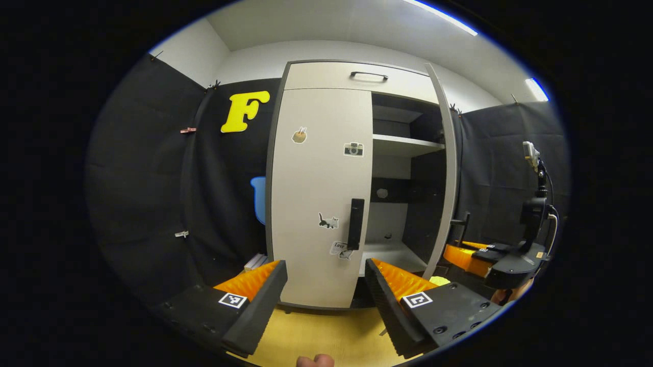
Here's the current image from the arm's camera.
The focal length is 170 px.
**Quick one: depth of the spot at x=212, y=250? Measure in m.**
0.770 m or so.

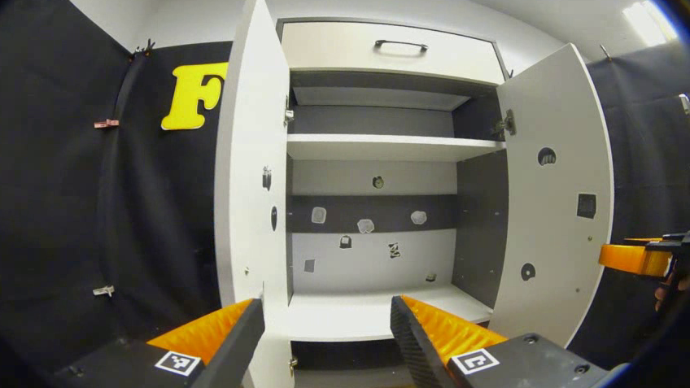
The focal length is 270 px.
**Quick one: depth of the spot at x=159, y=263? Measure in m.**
0.650 m or so.

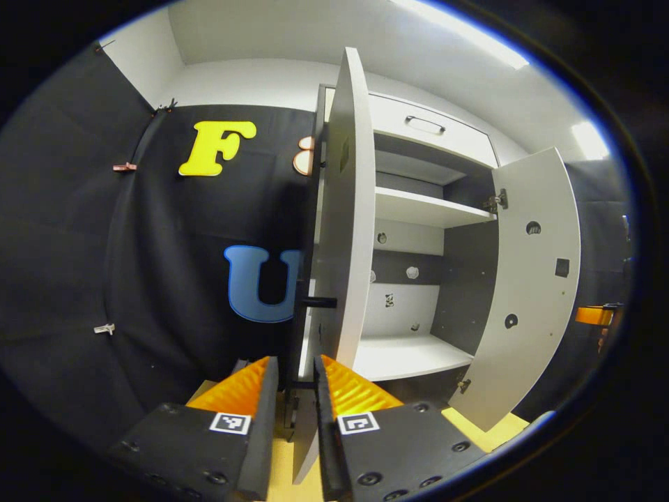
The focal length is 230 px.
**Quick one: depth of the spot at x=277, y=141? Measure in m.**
0.664 m or so.

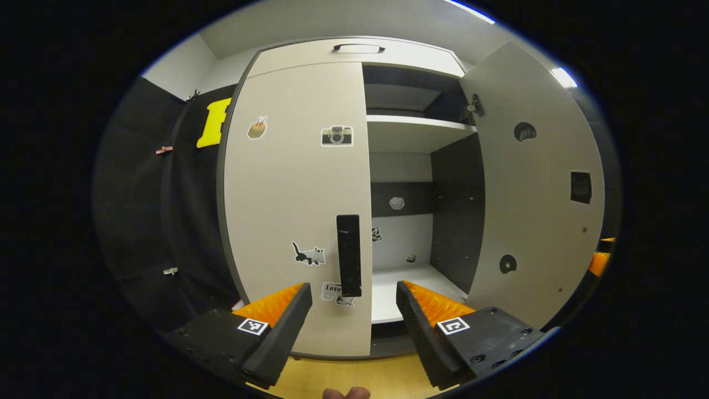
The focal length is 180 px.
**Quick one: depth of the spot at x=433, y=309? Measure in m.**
0.092 m or so.

